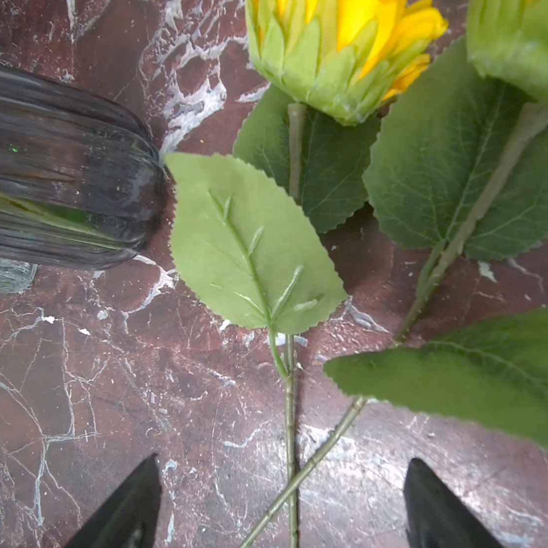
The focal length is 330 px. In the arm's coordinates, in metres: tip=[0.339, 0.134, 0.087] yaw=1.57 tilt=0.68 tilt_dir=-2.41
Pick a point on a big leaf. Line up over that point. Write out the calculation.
Big leaf: pixel (447, 128)
Going straight down, the gripper lands at: (354, 401)
Offset right in the image ≈ 0.042 m
Offset up in the image ≈ 0.105 m
Image right, in the arm's axes = (cos(yaw), sin(yaw)) = (cos(1.57), sin(1.57)) = (0.001, 1.000)
Image up, in the arm's axes = (-sin(yaw), cos(yaw)) = (-1.000, 0.001)
Move = offset right × image right + offset up × image up = 0.042 × (0.001, 1.000) + 0.105 × (-1.000, 0.001) = (-0.105, 0.042) m
Target = tip + move = (0.339, 0.134) + (-0.105, 0.042) = (0.234, 0.176) m
Distance to move = √((-0.105)² + 0.042²) = 0.113 m
Lined up before moving (within 0.02 m)? 0.113 ≥ 0.02, so no
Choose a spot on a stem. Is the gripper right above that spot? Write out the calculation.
Stem: pixel (536, 115)
Going straight down, the gripper lands at: (354, 401)
Offset right in the image ≈ 0.068 m
Offset up in the image ≈ 0.102 m
Image right, in the arm's axes = (cos(yaw), sin(yaw)) = (cos(1.57), sin(1.57)) = (0.001, 1.000)
Image up, in the arm's axes = (-sin(yaw), cos(yaw)) = (-1.000, 0.001)
Move = offset right × image right + offset up × image up = 0.068 × (0.001, 1.000) + 0.102 × (-1.000, 0.001) = (-0.102, 0.068) m
Target = tip + move = (0.339, 0.134) + (-0.102, 0.068) = (0.237, 0.202) m
Distance to move = √((-0.102)² + 0.068²) = 0.123 m
Lined up (within 0.02 m)? 0.123 ≥ 0.02, so no
